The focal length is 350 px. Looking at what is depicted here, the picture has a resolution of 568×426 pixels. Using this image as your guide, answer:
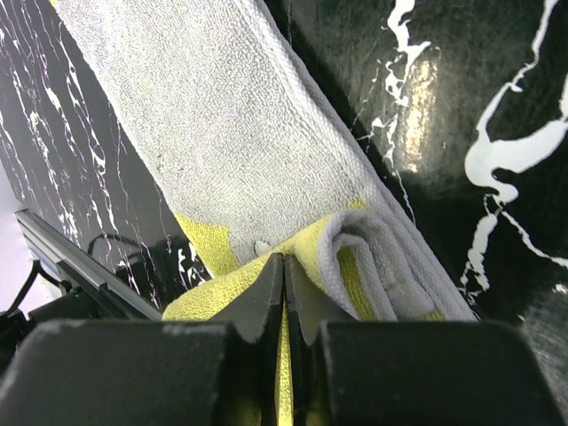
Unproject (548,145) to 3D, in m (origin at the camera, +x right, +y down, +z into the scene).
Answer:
(0.067, -0.018, 0.088)

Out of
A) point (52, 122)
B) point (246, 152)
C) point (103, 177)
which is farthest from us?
point (52, 122)

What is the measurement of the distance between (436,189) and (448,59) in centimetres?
3.8

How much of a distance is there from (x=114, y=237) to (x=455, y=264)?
29.8 centimetres

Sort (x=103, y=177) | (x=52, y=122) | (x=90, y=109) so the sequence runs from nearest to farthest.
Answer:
(x=90, y=109) → (x=103, y=177) → (x=52, y=122)

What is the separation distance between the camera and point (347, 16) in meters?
0.11

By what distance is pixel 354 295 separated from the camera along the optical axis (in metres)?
0.13

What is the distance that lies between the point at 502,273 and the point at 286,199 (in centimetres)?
8.5

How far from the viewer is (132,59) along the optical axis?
0.19 metres

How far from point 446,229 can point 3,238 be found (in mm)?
751

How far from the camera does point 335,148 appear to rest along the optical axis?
0.412 feet

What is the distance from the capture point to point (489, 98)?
0.09 meters

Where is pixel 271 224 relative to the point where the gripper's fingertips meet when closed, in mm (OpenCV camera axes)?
(-6, -16, 14)

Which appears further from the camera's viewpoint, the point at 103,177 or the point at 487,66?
the point at 103,177

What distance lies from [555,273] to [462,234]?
2.6 cm

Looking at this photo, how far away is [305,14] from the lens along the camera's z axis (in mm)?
119

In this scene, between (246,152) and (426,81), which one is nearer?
(426,81)

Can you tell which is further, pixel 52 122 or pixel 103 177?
pixel 52 122

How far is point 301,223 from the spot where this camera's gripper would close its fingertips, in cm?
1.8

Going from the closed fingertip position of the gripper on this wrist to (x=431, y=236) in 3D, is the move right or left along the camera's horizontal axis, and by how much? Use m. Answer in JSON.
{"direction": "right", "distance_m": 0.051}

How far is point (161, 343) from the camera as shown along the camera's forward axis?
0.108 ft

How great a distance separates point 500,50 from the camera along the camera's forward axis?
0.09 metres

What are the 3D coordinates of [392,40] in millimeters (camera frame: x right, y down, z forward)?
(32, -53, 104)

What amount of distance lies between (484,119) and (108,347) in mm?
103

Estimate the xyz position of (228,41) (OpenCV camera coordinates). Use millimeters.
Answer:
(-24, -71, 139)

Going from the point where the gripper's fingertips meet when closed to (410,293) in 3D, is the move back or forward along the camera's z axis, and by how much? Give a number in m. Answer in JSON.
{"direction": "back", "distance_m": 0.027}

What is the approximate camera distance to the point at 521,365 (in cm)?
3.2
